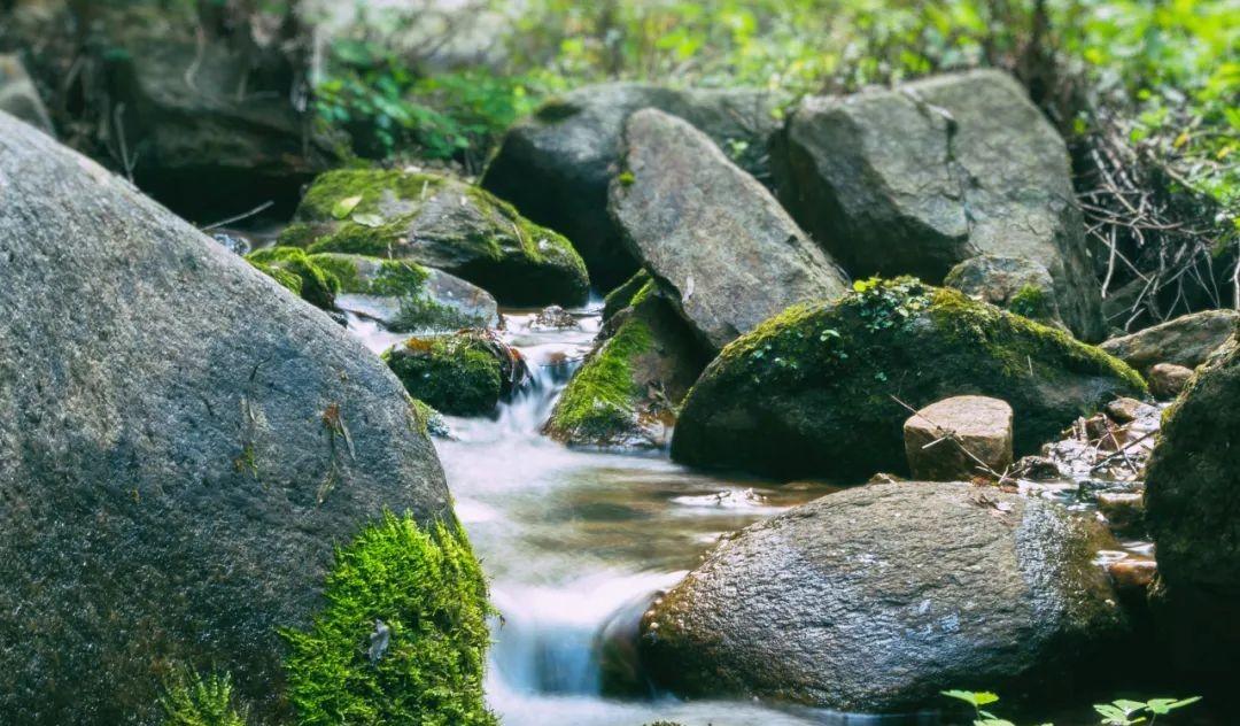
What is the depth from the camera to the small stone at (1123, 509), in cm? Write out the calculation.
Opposite edges: (1097, 508), (1144, 508)
Physical span parallel to the image plane ≈ 17.0 cm
Span in pixels = 1144 - 1097 = 47 px
Focal length ≈ 1210 px
Distance from the camera = focal length · physical span / span in pixels = 1210 · 17.0 / 47 = 437.7 cm
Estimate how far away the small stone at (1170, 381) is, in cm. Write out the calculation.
Opposite edges: (1147, 374), (1194, 374)
Physical span parallel to the image plane ≈ 24.3 cm
Span in pixels = 1194 - 1147 = 47 px
Distance from the camera = focal length · physical span / span in pixels = 1210 · 24.3 / 47 = 625.6 cm
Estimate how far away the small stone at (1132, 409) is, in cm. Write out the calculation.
Opposite edges: (1104, 410), (1154, 406)
Physical span parallel to the image plane ≈ 23.4 cm
Span in pixels = √((1154 - 1104)² + (410 - 406)²) = 50 px
Distance from the camera = focal length · physical span / span in pixels = 1210 · 23.4 / 50 = 566.3 cm
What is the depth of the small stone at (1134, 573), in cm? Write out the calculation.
Opposite edges: (1107, 571), (1156, 572)
Physical span parallel to the image plane ≈ 16.1 cm
Span in pixels = √((1156 - 1107)² + (572 - 571)²) = 49 px
Distance from the camera = focal length · physical span / span in pixels = 1210 · 16.1 / 49 = 397.6 cm
